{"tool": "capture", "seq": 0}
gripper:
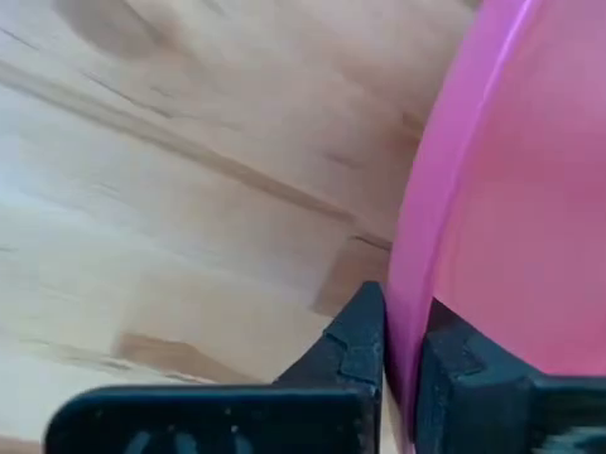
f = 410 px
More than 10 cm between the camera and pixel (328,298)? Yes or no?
Yes

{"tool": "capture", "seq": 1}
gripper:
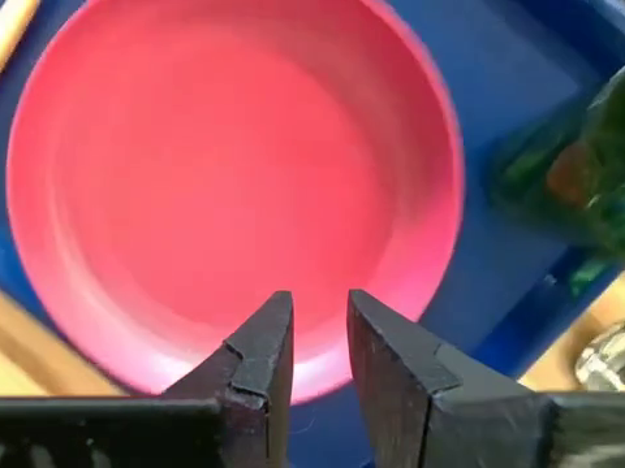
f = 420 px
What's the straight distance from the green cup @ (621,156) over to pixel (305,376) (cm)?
18.1 cm

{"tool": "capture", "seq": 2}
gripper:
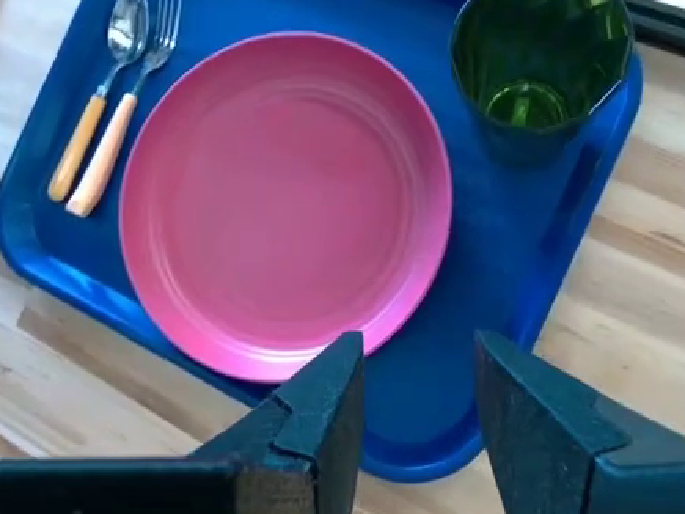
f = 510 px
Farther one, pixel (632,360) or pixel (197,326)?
Pixel (197,326)

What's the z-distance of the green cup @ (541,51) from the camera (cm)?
31.3 cm

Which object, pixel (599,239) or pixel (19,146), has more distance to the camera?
Pixel (19,146)

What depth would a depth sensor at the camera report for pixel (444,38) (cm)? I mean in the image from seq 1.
25.8 cm

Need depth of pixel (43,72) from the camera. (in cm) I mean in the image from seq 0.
13.3 cm

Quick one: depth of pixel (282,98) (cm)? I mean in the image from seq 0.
14.5 cm

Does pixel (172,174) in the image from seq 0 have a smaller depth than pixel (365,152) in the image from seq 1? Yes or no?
Yes

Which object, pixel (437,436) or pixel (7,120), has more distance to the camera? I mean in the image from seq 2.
Pixel (7,120)

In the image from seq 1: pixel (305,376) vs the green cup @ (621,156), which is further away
Pixel (305,376)

